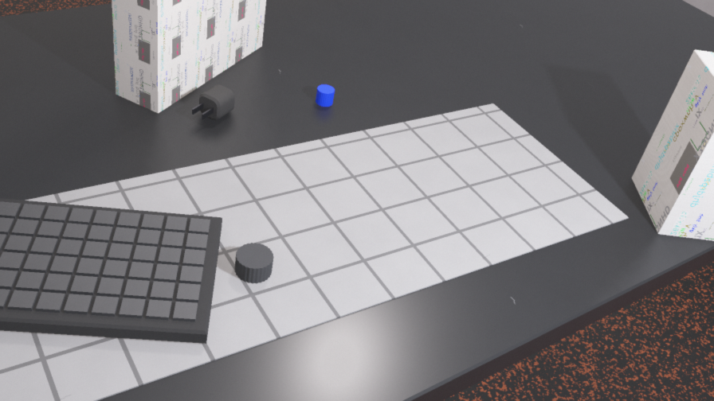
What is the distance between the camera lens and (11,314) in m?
0.532

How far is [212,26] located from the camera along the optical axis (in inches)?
31.53

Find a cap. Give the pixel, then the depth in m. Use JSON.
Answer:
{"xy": [324, 95], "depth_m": 0.829}

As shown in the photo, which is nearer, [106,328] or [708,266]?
[106,328]

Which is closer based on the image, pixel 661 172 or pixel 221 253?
pixel 221 253

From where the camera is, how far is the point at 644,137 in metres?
0.898

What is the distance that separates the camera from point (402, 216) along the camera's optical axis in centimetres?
70.8

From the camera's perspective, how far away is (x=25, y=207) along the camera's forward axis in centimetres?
61.3

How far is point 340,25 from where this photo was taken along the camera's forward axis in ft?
3.278

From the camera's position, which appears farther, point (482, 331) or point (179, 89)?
point (179, 89)

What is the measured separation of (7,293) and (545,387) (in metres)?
1.360

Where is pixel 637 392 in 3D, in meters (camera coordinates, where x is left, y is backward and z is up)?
(-0.632, -1.707, -0.433)

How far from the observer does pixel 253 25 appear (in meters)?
0.879

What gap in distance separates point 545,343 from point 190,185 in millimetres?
344

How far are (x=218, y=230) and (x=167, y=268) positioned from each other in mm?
63

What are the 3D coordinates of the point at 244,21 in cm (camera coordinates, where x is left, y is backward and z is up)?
(12.7, -85.6, 20.3)

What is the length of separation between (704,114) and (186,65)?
0.507 meters

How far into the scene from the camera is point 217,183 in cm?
70.3
